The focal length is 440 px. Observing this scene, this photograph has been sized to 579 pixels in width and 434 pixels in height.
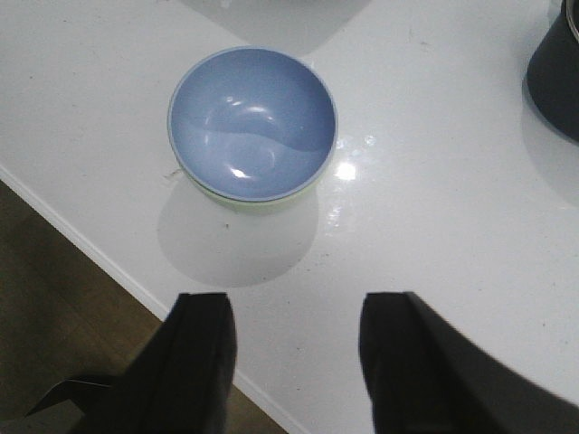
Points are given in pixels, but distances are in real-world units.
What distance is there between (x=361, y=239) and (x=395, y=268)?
3.8 centimetres

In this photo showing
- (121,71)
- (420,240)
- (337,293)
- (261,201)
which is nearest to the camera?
(261,201)

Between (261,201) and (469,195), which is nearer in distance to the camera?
(261,201)

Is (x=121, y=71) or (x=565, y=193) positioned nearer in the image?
(x=565, y=193)

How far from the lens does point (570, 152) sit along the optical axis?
0.439 metres

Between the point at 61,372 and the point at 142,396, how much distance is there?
42.91 inches

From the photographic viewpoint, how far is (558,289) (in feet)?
1.229

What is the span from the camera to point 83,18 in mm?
505

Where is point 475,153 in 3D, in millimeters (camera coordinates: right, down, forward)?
(184, -52, 436)

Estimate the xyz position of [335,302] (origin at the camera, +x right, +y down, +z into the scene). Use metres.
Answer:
(0.040, 0.078, 0.364)

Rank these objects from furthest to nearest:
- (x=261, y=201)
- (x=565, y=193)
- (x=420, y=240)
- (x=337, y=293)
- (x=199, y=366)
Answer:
(x=565, y=193)
(x=420, y=240)
(x=337, y=293)
(x=261, y=201)
(x=199, y=366)

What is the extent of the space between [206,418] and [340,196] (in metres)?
0.342

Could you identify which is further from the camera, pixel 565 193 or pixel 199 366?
pixel 565 193

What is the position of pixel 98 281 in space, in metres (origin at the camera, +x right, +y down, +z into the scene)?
(-0.462, 0.184, 1.098)

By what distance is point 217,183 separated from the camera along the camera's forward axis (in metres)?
0.384

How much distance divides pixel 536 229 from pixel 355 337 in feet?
0.635

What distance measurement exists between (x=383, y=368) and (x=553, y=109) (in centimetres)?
44.5

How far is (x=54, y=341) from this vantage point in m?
1.031

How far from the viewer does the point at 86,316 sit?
1058 millimetres

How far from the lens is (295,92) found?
397 millimetres

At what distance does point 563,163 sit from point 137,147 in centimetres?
41.0

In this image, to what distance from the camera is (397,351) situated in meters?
0.091

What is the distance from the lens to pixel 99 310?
1067mm
